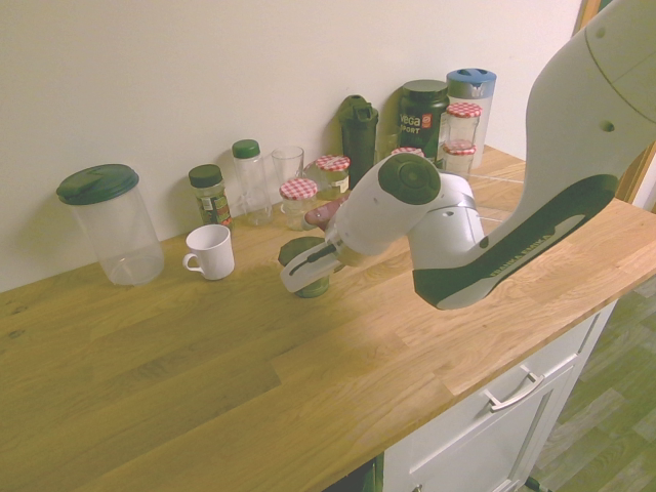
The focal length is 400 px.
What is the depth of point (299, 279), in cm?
56.4
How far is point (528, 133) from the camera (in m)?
0.33
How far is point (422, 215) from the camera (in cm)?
46.6
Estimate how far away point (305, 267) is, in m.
0.56
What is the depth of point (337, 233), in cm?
54.0
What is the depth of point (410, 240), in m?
0.49
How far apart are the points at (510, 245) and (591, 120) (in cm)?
11.3
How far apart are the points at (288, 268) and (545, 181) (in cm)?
35.5
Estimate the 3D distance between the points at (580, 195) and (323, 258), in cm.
33.0
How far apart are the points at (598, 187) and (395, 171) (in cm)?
19.3
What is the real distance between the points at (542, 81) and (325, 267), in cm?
34.3
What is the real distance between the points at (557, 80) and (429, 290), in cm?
22.0
